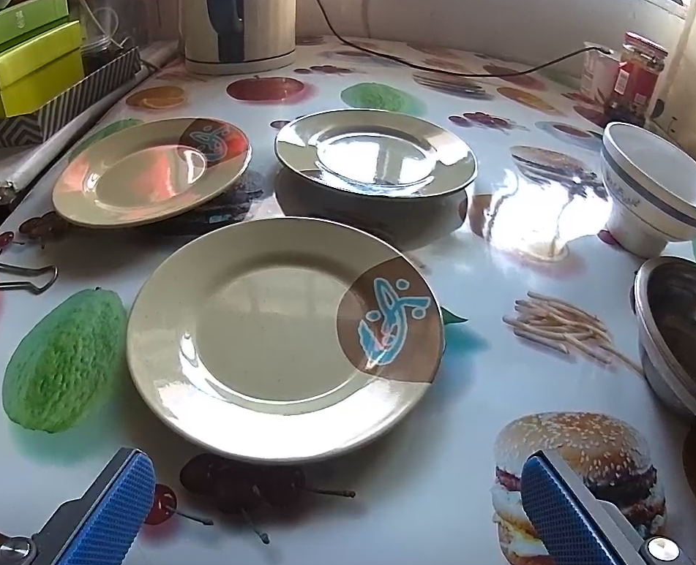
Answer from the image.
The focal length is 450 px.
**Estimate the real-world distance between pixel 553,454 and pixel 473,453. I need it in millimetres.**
Around 86mm, point to point.

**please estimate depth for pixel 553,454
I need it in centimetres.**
9.4cm, roughly.

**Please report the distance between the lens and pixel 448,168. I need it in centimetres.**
That's 31.9cm.

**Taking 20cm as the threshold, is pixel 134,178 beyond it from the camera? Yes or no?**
Yes

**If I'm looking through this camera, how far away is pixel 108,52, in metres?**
That's 0.491m.

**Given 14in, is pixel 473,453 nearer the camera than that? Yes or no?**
Yes

